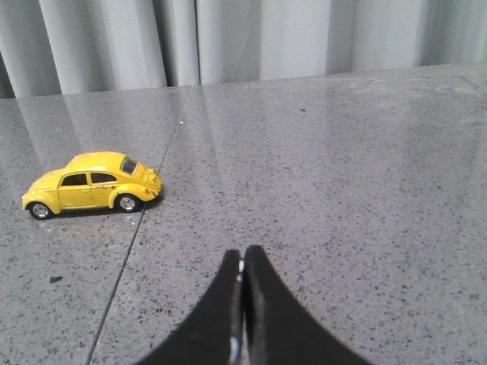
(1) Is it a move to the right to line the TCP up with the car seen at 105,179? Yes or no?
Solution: No
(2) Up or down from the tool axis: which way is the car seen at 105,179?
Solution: Down
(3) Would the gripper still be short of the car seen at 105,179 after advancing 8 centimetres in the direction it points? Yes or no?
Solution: Yes
